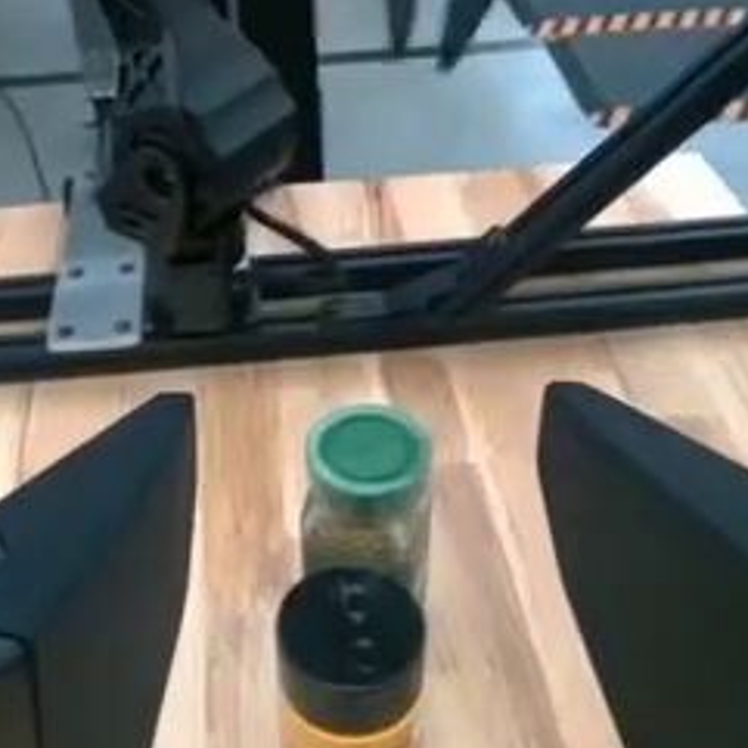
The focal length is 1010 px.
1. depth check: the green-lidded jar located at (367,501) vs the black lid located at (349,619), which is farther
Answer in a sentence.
Of the green-lidded jar located at (367,501) and the black lid located at (349,619), the one with the larger depth is the green-lidded jar.
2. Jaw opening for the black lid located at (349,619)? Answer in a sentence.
The true width of the black lid located at (349,619) is 4.1 cm.
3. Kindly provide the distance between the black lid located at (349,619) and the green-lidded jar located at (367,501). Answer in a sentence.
As the crow flies, the black lid located at (349,619) to the green-lidded jar located at (367,501) is 5.5 cm.
